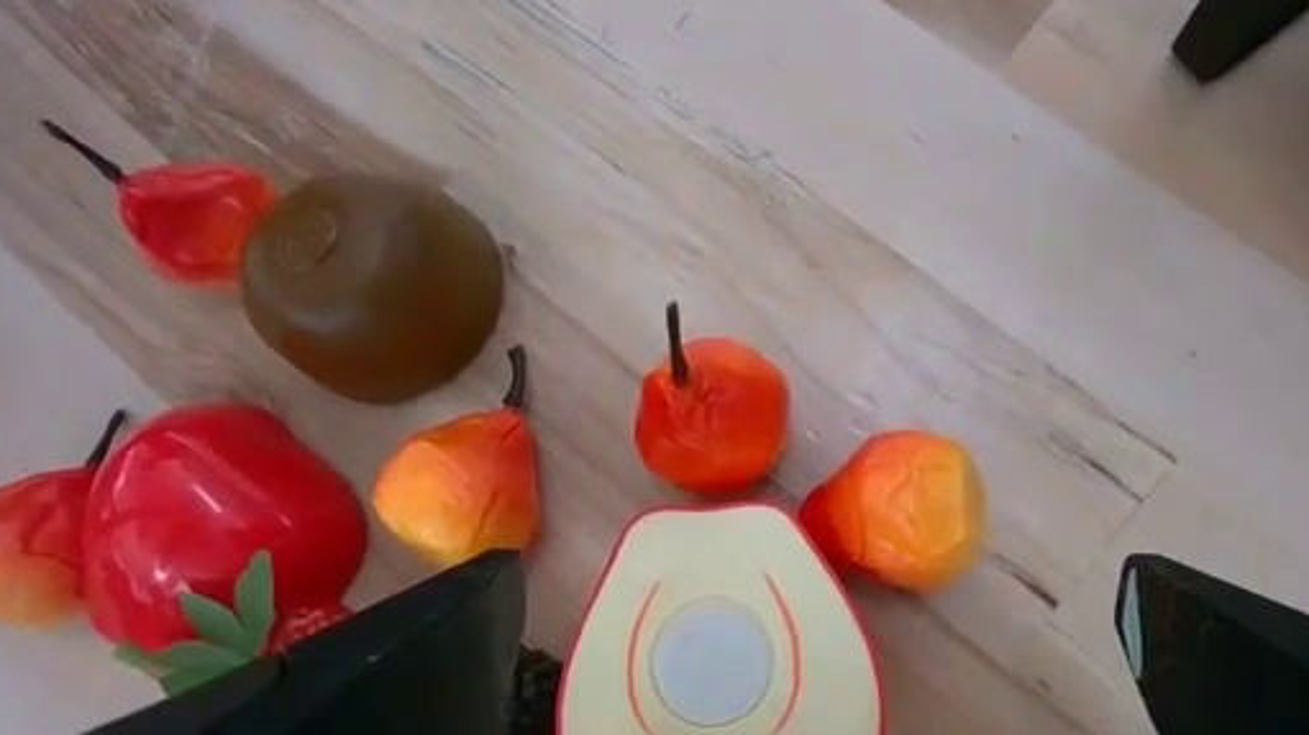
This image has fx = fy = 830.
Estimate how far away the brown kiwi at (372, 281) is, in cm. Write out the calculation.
True span: about 4.6 cm
Endpoints: (307, 372), (437, 191)
Span in pixels = sqrt((437 - 307)^2 + (372 - 191)^2) = 223 px
Depth = focal length * true span / span in pixels = 830 * 4.6 / 223 = 17.1 cm
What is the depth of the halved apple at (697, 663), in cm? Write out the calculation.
True span: about 5.3 cm
Endpoints: (576, 649), (876, 684)
Span in pixels = sqrt((876 - 576)^2 + (684 - 649)^2) = 302 px
Depth = focal length * true span / span in pixels = 830 * 5.3 / 302 = 14.6 cm
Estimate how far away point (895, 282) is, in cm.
17.4
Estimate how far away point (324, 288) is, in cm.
16.1
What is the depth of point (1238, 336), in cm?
16.2
